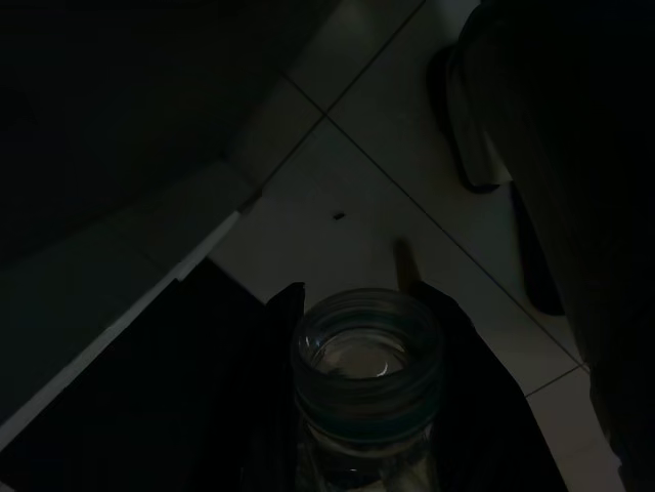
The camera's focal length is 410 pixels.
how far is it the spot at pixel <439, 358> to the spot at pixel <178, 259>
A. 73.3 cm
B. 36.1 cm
B
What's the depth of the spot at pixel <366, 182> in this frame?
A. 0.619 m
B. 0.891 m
A
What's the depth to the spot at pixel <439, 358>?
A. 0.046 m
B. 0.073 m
B
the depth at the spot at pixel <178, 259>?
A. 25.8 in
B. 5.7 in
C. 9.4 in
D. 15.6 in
D
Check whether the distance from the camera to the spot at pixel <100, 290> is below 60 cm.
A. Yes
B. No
A
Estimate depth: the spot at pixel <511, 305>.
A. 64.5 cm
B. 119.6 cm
A
